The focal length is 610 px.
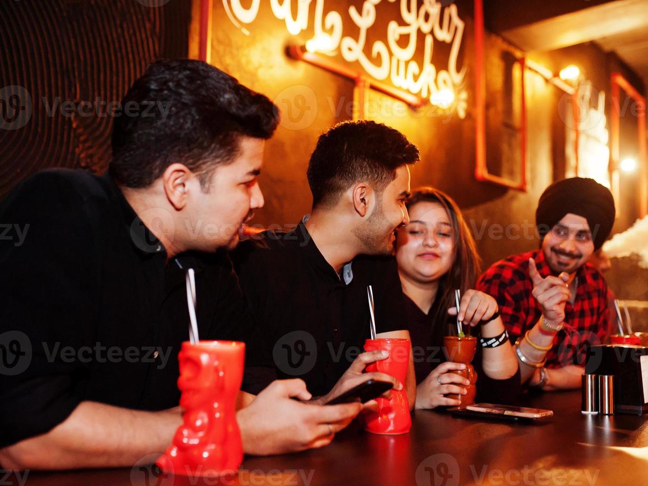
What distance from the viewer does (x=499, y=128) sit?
4.59 metres

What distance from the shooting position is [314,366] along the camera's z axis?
1.69 metres

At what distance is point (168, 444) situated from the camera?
0.97 m

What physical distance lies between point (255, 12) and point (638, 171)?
615cm

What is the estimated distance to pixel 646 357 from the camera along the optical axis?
1611 millimetres

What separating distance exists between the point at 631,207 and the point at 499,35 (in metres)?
3.44

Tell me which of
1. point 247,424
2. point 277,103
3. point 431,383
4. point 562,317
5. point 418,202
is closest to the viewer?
point 247,424

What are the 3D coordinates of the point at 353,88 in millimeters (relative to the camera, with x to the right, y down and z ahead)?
(154, -811, 3193)

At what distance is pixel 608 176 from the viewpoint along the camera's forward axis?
6407 mm

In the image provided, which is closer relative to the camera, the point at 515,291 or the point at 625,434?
the point at 625,434

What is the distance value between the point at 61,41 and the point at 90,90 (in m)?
0.17

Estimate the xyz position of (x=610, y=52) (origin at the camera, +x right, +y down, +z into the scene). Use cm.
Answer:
(309, -205, 654)

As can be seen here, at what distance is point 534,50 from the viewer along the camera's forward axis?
502 cm

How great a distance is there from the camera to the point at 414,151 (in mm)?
1833

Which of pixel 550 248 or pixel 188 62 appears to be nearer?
pixel 188 62

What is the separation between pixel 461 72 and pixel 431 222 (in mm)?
2441

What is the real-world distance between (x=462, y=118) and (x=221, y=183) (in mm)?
3365

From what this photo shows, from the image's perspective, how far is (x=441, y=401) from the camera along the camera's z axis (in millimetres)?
1552

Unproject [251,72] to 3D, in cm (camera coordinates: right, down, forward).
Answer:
(-31, -73, 264)

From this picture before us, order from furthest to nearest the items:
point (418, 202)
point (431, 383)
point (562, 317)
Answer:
point (418, 202), point (562, 317), point (431, 383)

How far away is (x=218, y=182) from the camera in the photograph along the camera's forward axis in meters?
1.20

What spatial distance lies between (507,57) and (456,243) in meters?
3.05

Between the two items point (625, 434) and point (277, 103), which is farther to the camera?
point (277, 103)
